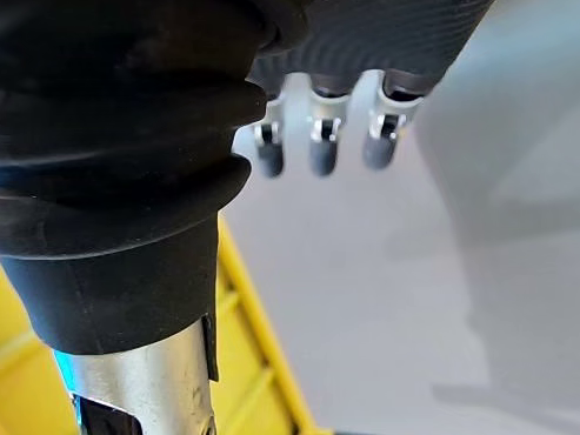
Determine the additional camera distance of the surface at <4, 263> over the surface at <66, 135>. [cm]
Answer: approx. 2.1 cm
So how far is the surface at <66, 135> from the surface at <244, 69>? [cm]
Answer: approx. 3.2 cm
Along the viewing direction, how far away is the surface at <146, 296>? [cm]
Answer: approx. 7.4 cm
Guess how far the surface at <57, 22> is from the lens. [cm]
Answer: approx. 4.0 cm
